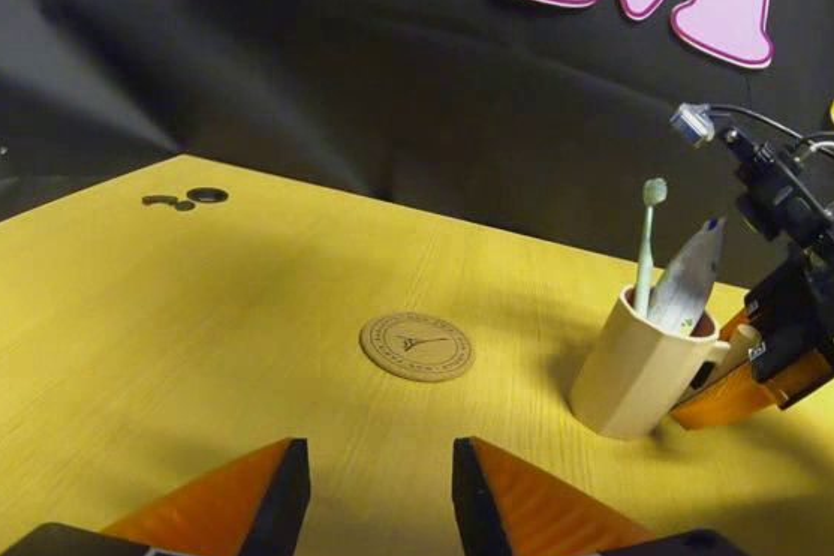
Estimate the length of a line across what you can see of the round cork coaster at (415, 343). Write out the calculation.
Actual size ≈ 9.0 cm
Edges: (361, 332), (472, 360)
Apparent size = √((472 - 361)² + (360 - 332)²) = 114 px
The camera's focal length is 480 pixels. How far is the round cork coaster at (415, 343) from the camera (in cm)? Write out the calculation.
Distance from the camera = focal length × actual size / apparent size = 480 × 9.0 / 114 = 37.9 cm
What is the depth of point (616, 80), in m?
0.495
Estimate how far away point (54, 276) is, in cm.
33.4
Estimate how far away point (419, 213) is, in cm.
63.8
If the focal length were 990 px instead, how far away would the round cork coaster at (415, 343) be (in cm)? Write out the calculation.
Distance from the camera = focal length × actual size / apparent size = 990 × 9.0 / 114 = 78.2 cm
